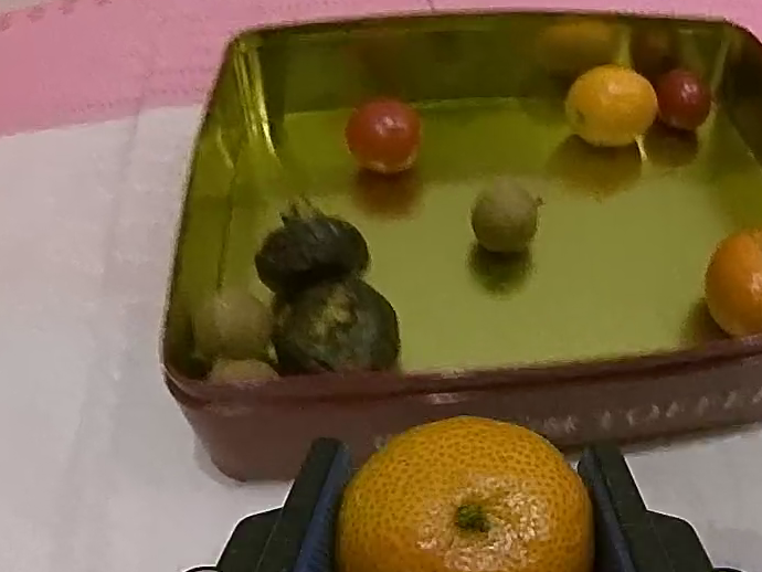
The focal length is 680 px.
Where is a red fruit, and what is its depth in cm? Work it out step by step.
Position in the image: (382, 134)
Opposite edges: (383, 97), (383, 176)
Size in the image = 176 - 97 = 79 px
Physical size ≈ 3.1 cm
Depth = focal length · physical size / size in the image = 680 · 3.1 / 79 = 26.7 cm
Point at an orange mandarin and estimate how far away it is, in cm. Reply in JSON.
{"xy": [466, 535], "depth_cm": 9.1}
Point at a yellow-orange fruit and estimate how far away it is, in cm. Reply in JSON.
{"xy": [611, 103], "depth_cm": 27.4}
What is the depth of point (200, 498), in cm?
18.4
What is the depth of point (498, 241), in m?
0.24
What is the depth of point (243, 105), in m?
0.28
